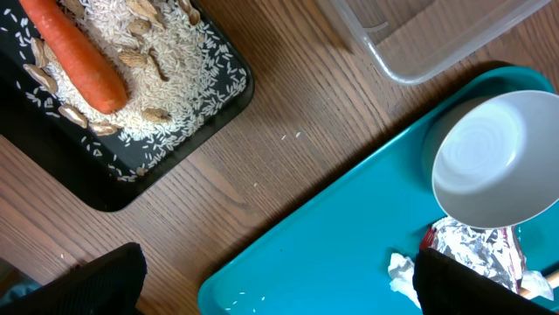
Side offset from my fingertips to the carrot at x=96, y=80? Just about 14.0cm left.
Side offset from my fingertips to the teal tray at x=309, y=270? Just about 3.3cm right.
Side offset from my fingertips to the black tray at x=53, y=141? Just about 20.1cm left.
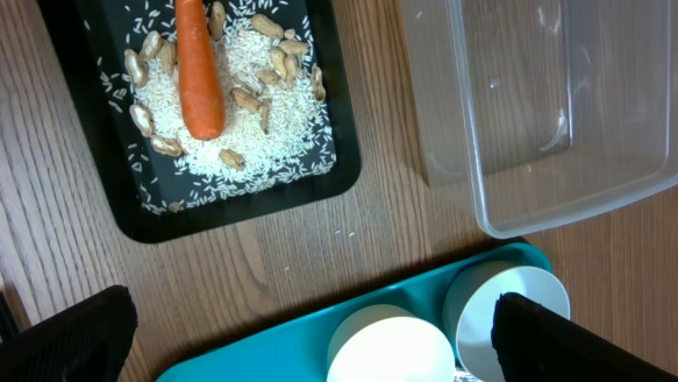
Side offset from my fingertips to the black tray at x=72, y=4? Just about 17.2cm left.
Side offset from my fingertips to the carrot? Just about 8.1cm left.
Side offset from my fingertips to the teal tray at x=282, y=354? Just about 3.1cm left.
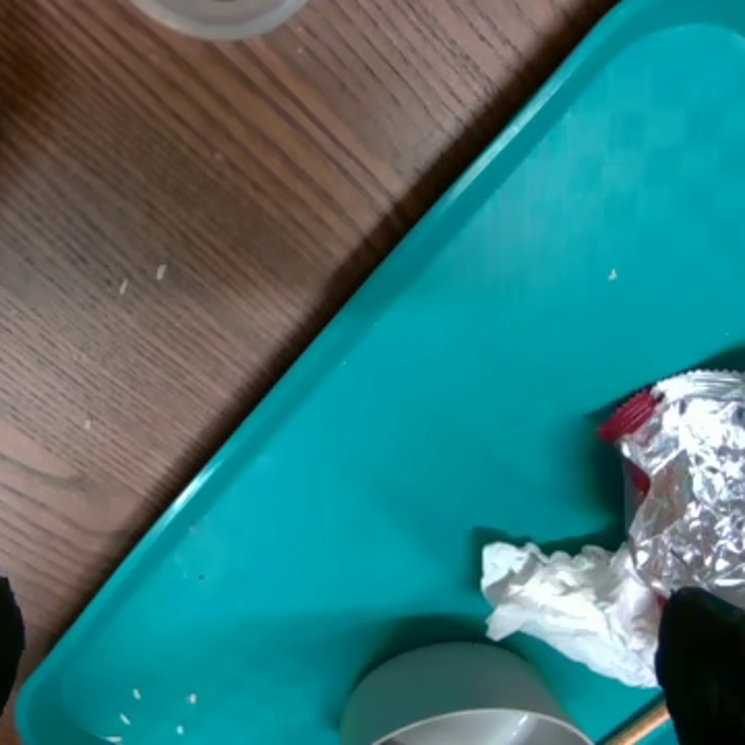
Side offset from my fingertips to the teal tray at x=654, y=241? Just about 10.7cm right.
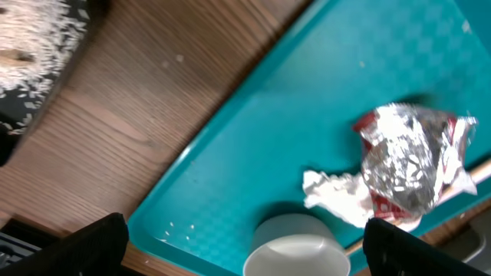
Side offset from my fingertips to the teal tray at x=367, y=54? Just about 10.2cm right.
